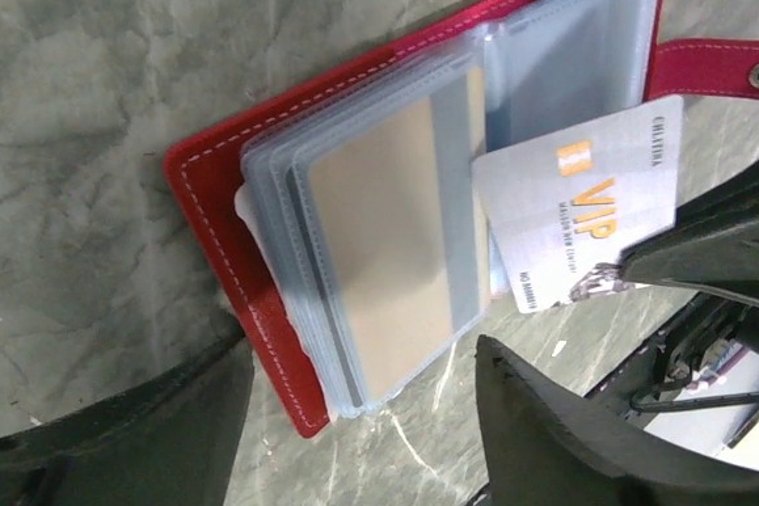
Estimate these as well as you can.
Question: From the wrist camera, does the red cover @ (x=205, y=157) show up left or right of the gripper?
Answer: Left for the red cover @ (x=205, y=157).

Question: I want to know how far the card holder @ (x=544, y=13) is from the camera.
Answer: It's about 145 millimetres away.

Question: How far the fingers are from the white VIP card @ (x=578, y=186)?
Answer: I estimate 75 millimetres.

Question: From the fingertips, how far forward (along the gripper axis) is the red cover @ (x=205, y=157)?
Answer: That'd be 10 millimetres.

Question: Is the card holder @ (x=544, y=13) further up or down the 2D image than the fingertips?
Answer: The card holder @ (x=544, y=13) is further up in the 2D image.

